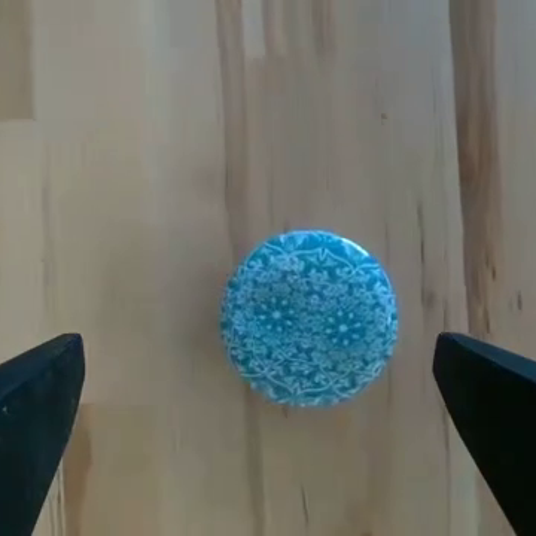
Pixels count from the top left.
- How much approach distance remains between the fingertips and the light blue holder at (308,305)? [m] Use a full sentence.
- In the pointing direction, the distance still to close between the jaws and the light blue holder at (308,305) is 0.050 metres.
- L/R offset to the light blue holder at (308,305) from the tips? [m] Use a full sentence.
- The lateral shift required before the jaws line up with the light blue holder at (308,305) is 0.018 metres to the right.
